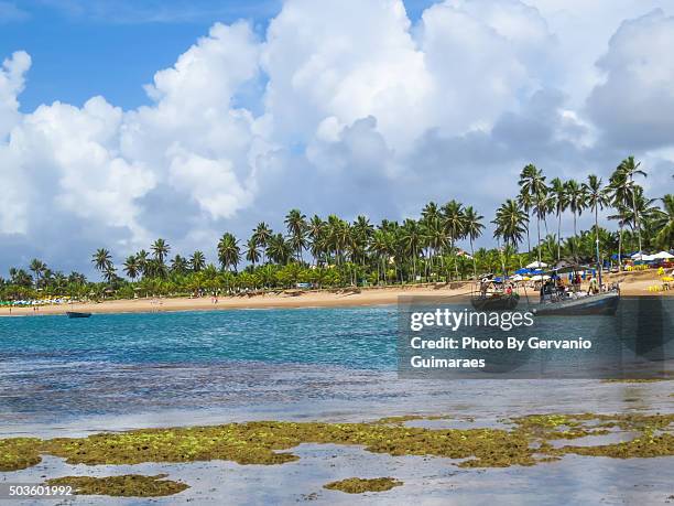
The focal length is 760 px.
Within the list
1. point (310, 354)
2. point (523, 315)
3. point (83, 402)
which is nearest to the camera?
point (83, 402)

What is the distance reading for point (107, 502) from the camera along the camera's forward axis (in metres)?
12.7

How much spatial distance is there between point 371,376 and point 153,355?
88.3 ft

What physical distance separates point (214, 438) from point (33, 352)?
182 ft

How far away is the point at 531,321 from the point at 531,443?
181 feet

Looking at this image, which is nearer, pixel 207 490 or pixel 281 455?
pixel 207 490

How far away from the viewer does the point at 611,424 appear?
58.2 ft

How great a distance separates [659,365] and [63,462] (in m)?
25.7

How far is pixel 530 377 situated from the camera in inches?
1193

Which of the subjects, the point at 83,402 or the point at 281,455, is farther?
the point at 83,402

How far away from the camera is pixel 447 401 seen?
2412 cm

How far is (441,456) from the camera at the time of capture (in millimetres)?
15156

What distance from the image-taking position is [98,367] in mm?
47344

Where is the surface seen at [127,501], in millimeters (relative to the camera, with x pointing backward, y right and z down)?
(-12680, -3520, 4157)

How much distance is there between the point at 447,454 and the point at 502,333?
165 ft

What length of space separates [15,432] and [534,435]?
14.3 meters

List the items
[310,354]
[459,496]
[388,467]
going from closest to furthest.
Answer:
1. [459,496]
2. [388,467]
3. [310,354]

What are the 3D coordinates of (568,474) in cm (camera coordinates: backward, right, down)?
(-1320, 405, 386)

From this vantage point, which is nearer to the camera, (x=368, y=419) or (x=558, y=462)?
(x=558, y=462)

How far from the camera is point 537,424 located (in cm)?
1825

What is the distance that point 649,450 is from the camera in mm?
14625

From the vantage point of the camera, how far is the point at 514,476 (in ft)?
43.3

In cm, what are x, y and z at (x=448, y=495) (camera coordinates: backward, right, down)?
(-1222, 181, 392)
